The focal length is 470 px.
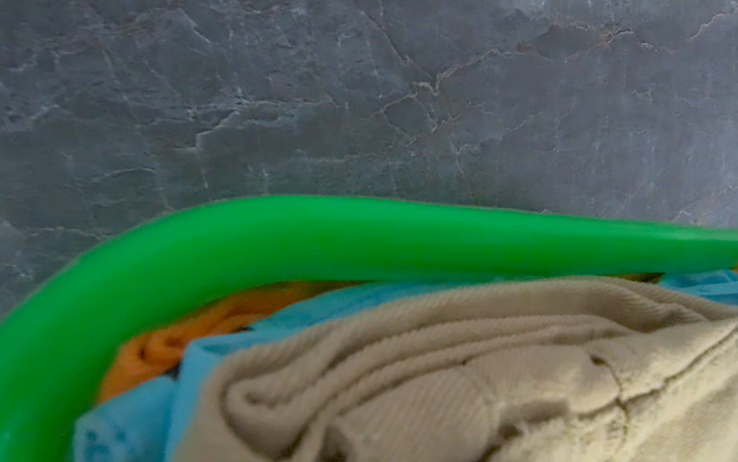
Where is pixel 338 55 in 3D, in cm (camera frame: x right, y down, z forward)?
(-1.1, -6.5, 19.7)

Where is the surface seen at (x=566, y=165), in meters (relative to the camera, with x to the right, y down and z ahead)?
(0.117, -0.036, 0.270)

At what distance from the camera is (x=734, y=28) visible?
0.339 metres

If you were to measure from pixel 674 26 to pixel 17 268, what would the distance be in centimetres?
36.9

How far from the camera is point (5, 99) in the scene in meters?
0.152

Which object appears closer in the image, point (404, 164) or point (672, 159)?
point (404, 164)

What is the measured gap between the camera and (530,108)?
250 mm

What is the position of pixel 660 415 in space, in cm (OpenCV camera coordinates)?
(8.1, 4.8, 11.8)

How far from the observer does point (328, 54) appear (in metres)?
0.196

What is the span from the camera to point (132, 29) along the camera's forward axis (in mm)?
165

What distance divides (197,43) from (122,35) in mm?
22

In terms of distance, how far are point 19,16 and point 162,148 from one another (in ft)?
0.157

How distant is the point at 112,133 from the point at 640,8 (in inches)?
11.51

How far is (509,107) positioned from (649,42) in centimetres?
12.6

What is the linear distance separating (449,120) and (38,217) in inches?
6.46

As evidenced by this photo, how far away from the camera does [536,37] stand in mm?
246

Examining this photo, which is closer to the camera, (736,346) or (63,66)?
(736,346)

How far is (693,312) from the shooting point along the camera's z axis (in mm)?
131

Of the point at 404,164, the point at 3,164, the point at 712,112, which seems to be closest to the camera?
the point at 3,164

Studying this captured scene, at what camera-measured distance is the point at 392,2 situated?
20.5 cm

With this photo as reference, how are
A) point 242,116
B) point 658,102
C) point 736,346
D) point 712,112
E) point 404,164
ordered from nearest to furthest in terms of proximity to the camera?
point 736,346
point 242,116
point 404,164
point 658,102
point 712,112

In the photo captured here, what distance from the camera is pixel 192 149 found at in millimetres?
177
